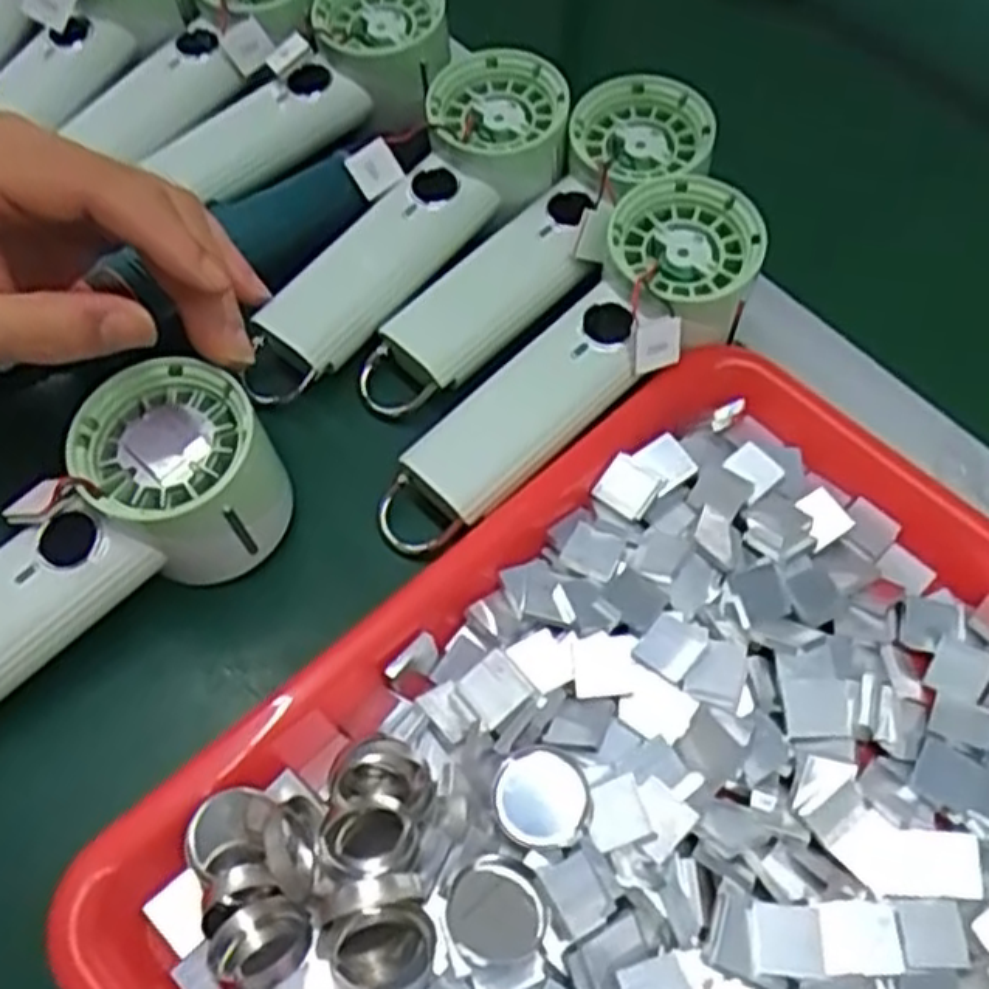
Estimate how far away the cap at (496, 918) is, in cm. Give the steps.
Edges: (493, 855), (493, 968)
True size ≈ 3.4 cm
Size in the image = 968 − 855 = 113 px
Focal length ≈ 990 px
Distance = focal length × true size ÷ size in the image = 990 × 3.4 ÷ 113 = 29.8 cm
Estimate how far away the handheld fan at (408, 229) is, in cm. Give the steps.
Edges: (541, 56), (277, 404)
True size ≈ 19.1 cm
Size in the image = √((541 − 277)² + (404 − 56)²) = 437 px
Distance = focal length × true size ÷ size in the image = 990 × 19.1 ÷ 437 = 43.3 cm
